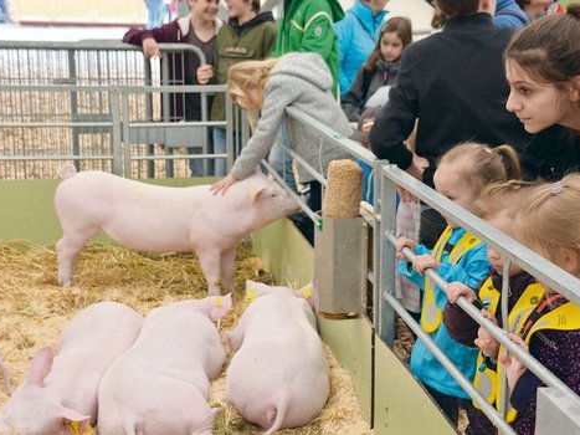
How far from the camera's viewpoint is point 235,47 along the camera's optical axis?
19.9ft

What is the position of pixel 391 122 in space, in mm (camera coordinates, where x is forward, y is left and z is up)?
(3360, -333, 311)

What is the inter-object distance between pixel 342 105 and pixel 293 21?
0.55 meters

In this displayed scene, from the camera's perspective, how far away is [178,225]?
16.6 ft

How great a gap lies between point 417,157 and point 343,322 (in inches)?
26.9

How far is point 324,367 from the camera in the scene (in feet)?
12.0

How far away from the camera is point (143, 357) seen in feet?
11.7

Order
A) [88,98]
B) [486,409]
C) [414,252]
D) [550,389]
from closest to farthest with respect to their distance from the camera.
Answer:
[550,389], [486,409], [414,252], [88,98]

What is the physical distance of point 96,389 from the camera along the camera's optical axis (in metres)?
3.59

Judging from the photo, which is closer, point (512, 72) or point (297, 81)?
point (512, 72)

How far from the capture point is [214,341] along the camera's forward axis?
4.06m

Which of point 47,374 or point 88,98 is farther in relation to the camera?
point 88,98

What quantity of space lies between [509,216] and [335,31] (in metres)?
3.92

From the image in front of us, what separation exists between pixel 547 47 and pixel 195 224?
9.29ft

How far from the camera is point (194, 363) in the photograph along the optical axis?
12.2 feet

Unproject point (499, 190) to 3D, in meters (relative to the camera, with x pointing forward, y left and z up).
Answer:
(2.67, -0.55, 0.07)

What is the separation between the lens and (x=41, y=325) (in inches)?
187

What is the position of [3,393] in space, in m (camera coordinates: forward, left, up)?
(3.93, 1.09, -0.67)

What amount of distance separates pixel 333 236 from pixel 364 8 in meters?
3.26

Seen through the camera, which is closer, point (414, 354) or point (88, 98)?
point (414, 354)

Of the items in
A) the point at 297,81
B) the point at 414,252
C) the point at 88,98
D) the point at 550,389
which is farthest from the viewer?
the point at 88,98

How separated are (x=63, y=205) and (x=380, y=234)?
2461 mm

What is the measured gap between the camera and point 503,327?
2.23 meters
